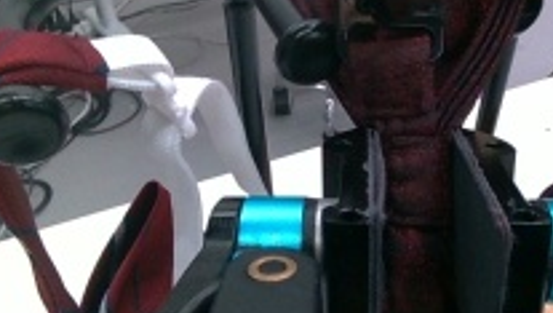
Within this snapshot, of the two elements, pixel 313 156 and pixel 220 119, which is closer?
pixel 220 119

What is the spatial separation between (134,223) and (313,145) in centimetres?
119.7

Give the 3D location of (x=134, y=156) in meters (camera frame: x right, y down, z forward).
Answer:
(-0.322, 0.000, 1.411)

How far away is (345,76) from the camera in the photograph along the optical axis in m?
0.09

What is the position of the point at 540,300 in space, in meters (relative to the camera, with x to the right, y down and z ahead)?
(0.035, 0.019, 0.073)

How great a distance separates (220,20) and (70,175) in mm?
734

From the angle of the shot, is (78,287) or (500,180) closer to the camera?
(500,180)

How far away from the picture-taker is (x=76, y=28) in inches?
71.35

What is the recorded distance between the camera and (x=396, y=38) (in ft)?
0.30

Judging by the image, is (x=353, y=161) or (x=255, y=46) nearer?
(x=353, y=161)

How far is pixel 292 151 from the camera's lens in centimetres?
135.1

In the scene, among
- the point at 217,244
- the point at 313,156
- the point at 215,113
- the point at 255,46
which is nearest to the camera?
the point at 217,244

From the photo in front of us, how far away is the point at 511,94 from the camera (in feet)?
1.37

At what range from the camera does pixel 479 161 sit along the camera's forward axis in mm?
90

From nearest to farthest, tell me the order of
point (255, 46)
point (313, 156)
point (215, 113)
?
1. point (215, 113)
2. point (255, 46)
3. point (313, 156)

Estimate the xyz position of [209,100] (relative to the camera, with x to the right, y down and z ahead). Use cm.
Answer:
(-1.4, -1.2, 12.8)

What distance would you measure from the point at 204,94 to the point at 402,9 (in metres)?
0.05

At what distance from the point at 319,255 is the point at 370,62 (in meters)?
0.03

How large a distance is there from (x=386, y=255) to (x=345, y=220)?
13 mm

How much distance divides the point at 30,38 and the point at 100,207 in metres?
1.24

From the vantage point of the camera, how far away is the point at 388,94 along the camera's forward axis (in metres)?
0.09

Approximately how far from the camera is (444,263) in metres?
0.09

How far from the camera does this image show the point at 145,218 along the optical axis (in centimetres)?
16.6
